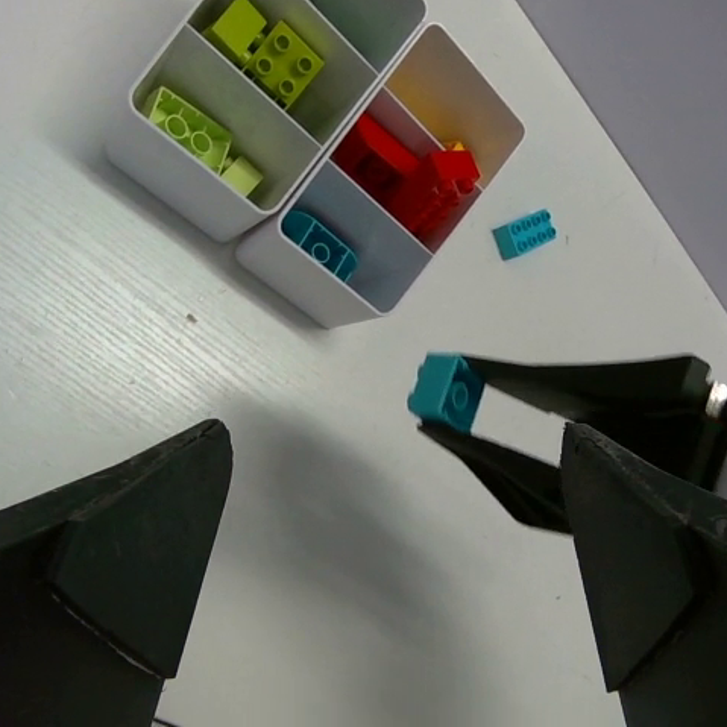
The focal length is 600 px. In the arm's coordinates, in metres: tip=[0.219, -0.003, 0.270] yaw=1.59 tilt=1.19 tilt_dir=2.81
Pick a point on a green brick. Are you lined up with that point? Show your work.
Green brick: pixel (283, 66)
Where the gripper would land if lowered straight down: (118, 455)
Offset right in the picture: about 0.042 m
Offset up in the picture: about 0.216 m
Picture right, in the arm's axes = (cos(yaw), sin(yaw)) = (cos(1.59), sin(1.59)) = (-0.019, 1.000)
Picture up, in the arm's axes = (-sin(yaw), cos(yaw)) = (-1.000, -0.019)
Move = offset right * picture right + offset up * picture up = 0.042 * (-0.019, 1.000) + 0.216 * (-1.000, -0.019) = (-0.217, 0.038) m
Target = tip + move = (0.219, -0.003) + (-0.217, 0.038) = (0.002, 0.035) m
Length of the move = sqrt((-0.217)^2 + 0.038^2) = 0.220 m
Lined up (within 0.02 m)? 0.220 >= 0.02, so no
